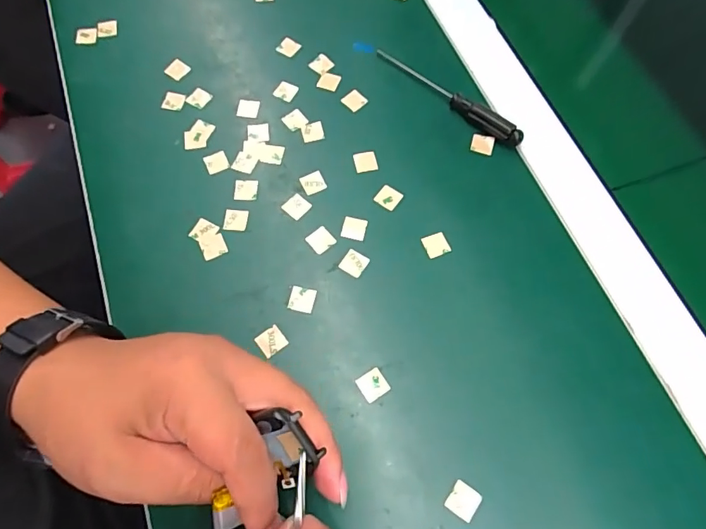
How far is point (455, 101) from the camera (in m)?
0.347
